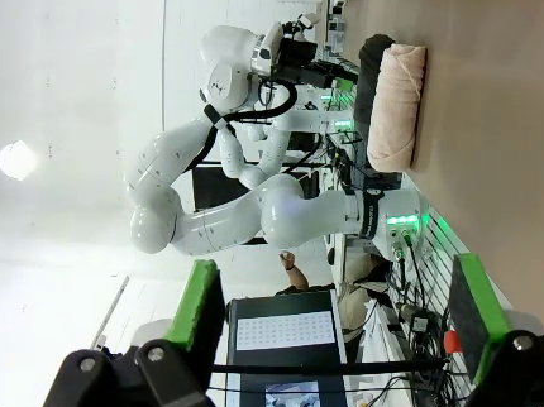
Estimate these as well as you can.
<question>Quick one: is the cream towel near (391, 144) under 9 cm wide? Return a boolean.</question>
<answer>True</answer>
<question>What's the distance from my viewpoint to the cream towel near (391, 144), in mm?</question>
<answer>The camera is 757 mm from the cream towel near (391, 144).</answer>
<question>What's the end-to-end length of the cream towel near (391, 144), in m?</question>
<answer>Probably 0.210 m.</answer>
